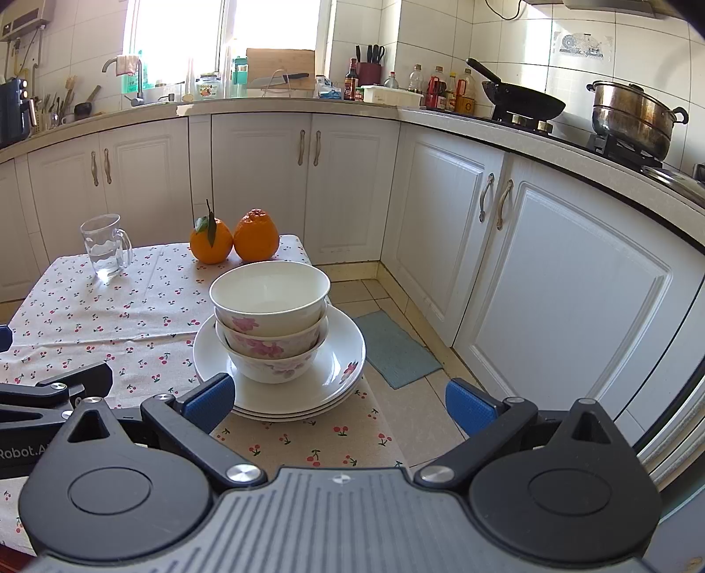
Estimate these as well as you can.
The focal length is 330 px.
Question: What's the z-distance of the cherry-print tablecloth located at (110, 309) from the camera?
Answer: 40.9 cm.

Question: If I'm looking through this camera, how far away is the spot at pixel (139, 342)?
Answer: 36.7 cm.

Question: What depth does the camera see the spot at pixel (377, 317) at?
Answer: 136.8 cm.

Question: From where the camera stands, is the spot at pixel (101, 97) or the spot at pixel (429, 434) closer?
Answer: The spot at pixel (429, 434).

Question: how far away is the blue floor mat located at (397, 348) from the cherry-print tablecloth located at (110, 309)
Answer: 99.6 cm.

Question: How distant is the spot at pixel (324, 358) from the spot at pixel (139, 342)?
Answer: 24.4 cm.

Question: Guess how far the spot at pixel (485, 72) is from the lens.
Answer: 72.2 cm.

